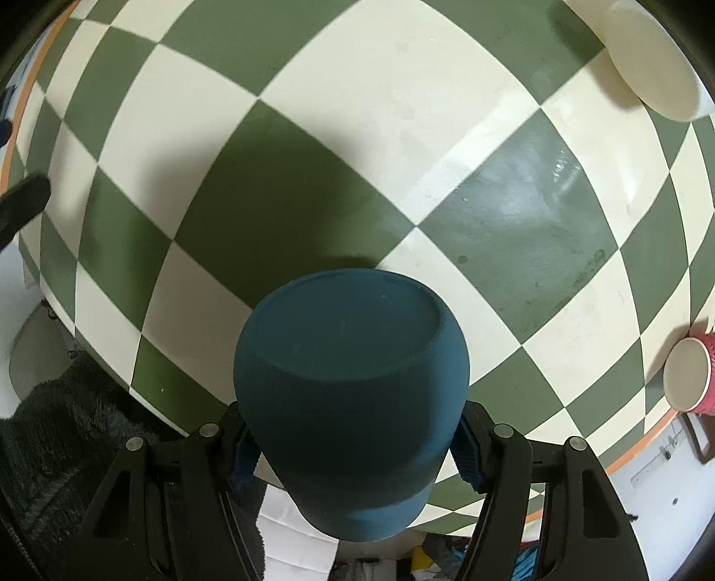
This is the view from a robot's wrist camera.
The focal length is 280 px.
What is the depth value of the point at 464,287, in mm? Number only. 115
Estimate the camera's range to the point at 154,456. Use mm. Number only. 63
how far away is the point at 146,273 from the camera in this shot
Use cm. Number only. 12.5
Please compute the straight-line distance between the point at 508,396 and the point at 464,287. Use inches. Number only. 3.3
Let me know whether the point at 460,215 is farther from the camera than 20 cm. nope
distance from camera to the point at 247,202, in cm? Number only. 10.5
